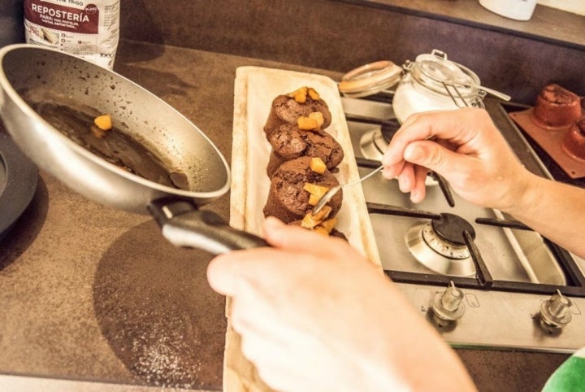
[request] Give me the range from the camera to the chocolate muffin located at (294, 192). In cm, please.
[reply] 76.5 cm.
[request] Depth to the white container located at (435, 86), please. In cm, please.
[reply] 86.3 cm.
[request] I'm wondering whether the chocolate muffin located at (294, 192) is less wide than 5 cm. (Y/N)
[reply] N.
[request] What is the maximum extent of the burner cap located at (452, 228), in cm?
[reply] 4.9 cm.
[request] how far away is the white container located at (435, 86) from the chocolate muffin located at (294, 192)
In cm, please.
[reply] 22.7 cm.
